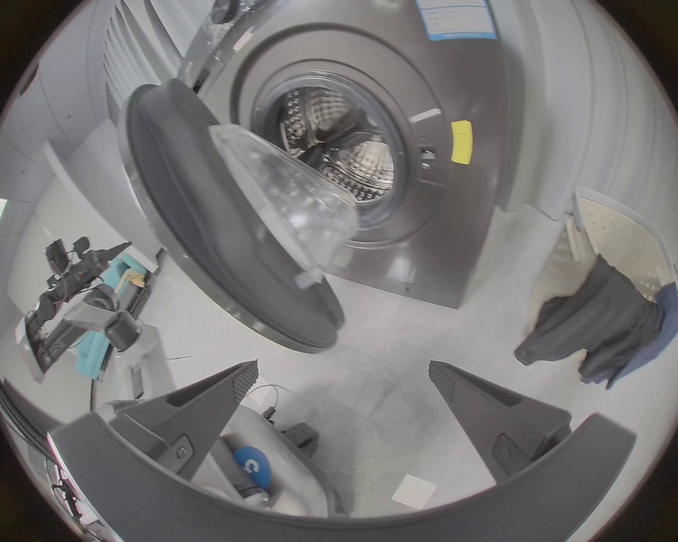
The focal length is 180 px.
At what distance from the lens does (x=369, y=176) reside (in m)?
0.530

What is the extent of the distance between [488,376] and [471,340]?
0.111 meters

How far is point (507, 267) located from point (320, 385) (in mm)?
737

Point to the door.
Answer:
(211, 233)

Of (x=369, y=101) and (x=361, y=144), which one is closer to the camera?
(x=369, y=101)

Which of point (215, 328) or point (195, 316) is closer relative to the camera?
point (215, 328)

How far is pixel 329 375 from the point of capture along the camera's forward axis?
0.528 m

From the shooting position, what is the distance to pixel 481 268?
537 millimetres

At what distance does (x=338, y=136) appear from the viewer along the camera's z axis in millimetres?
523

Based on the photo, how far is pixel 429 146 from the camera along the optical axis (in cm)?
19.7

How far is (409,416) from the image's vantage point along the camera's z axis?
0.383 m

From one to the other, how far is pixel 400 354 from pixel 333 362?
0.212m

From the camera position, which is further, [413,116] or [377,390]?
[377,390]

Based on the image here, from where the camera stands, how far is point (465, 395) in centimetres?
6.4

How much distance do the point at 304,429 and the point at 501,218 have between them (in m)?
1.038

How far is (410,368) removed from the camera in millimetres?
458

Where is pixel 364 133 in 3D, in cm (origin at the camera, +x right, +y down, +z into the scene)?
(7.5, -41.5, 47.4)

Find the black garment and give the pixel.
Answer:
[587, 318]

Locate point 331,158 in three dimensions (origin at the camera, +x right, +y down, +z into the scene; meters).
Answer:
(-0.030, -0.406, 0.601)
